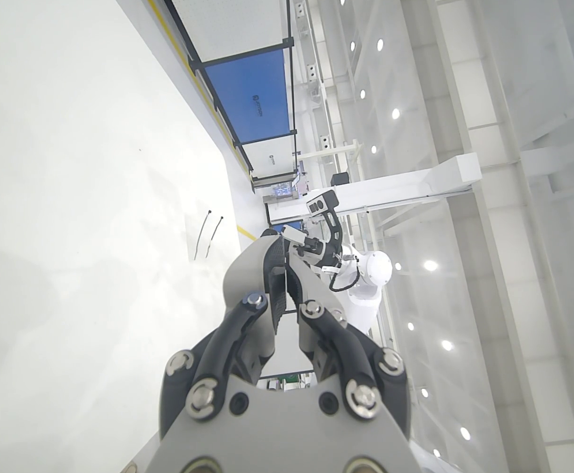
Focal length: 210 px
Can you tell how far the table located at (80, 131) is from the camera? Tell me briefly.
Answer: Depth: 20 cm.
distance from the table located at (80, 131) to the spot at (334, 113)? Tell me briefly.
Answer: 511 cm
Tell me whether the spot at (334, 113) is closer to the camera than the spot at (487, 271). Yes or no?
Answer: No.
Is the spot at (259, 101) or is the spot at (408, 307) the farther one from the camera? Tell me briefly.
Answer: The spot at (408, 307) is the farther one.
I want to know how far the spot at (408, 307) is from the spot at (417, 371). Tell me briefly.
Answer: The distance is about 121 cm.
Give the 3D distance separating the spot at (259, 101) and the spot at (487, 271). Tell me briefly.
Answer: They're about 336 cm apart.
